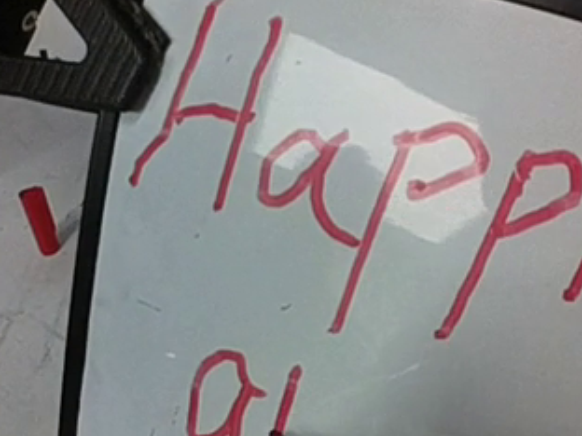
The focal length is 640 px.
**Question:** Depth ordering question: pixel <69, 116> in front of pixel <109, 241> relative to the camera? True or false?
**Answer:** False.

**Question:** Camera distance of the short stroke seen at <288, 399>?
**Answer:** The camera is 139 mm from the short stroke seen at <288, 399>.

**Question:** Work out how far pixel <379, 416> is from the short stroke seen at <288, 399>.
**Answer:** Close to 21 mm.

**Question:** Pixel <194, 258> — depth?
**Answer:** Pixel <194, 258> sits about 142 mm away.

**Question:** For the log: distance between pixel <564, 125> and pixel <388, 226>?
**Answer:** It's about 40 mm.

